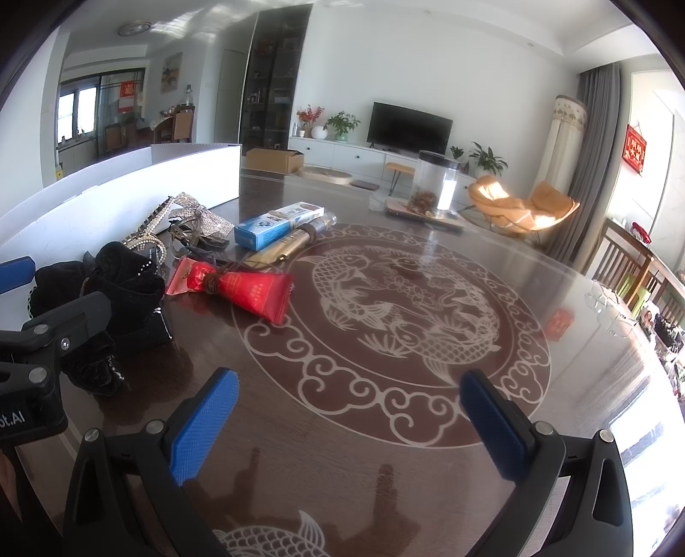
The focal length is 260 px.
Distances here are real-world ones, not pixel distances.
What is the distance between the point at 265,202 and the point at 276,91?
314.4 cm

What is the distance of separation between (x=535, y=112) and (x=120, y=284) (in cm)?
333.6

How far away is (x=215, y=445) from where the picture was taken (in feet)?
0.396

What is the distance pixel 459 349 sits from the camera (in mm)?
218

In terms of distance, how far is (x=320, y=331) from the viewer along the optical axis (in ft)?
0.691

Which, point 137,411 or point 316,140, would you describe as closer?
point 137,411

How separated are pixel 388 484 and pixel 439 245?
356 millimetres

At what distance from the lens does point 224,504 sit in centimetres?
9.4

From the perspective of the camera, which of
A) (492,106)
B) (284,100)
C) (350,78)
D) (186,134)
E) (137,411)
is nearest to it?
(137,411)

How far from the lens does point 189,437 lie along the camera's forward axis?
0.061m

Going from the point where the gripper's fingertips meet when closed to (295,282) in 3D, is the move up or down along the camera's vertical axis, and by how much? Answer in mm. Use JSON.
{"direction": "up", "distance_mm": 48}

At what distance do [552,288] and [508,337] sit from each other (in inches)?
9.27

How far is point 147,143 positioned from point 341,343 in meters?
4.628

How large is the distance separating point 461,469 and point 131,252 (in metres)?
0.261

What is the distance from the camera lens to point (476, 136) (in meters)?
2.181

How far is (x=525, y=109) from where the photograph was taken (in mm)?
1794

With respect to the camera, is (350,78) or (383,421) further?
(350,78)

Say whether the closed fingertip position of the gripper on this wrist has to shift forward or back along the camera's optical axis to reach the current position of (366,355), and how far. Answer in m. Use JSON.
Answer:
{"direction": "forward", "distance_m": 0.069}

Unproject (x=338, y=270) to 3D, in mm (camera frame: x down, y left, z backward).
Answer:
(-26, 9, -287)

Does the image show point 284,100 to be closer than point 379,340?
No

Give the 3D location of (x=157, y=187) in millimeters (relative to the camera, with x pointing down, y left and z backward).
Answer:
(-141, 252, -262)

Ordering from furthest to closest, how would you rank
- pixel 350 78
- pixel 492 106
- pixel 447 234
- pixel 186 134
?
pixel 186 134 > pixel 350 78 > pixel 492 106 > pixel 447 234

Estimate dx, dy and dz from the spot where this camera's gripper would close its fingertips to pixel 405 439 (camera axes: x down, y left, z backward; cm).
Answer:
(5.5, -3.6, -1.7)

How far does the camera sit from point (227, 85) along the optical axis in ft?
9.842

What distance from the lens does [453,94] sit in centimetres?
201.9

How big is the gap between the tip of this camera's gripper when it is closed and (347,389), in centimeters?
5.1

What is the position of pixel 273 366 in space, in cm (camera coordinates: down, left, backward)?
(5.1, 5.2, -17.6)
